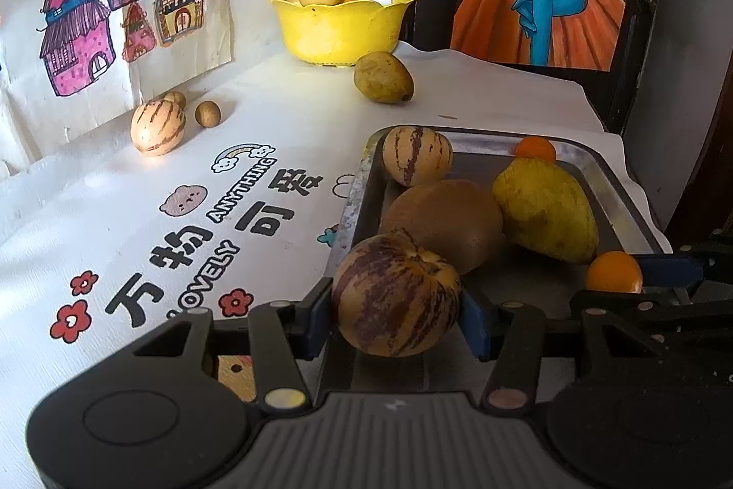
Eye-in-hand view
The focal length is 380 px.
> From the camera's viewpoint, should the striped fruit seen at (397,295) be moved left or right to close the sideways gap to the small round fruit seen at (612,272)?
right
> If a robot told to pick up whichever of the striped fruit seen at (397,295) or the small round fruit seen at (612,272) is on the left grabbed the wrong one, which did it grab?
the small round fruit
